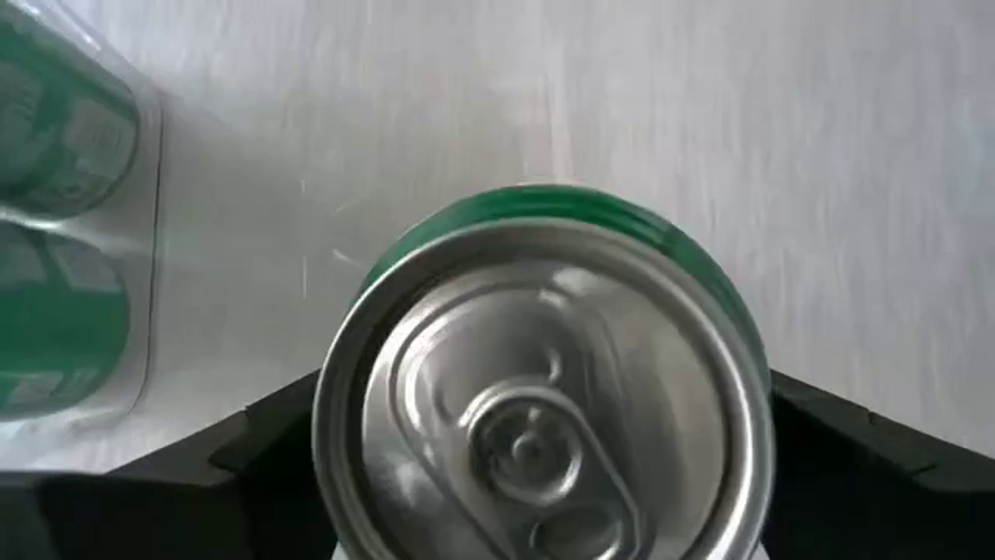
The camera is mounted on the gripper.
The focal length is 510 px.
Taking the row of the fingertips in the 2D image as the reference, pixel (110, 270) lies above it.
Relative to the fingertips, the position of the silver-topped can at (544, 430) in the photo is lower.
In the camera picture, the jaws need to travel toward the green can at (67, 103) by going up.
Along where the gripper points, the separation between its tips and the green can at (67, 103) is 0.08 meters.
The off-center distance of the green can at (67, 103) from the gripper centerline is 0.15 meters to the left.
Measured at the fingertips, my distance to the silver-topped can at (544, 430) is 0.04 meters.
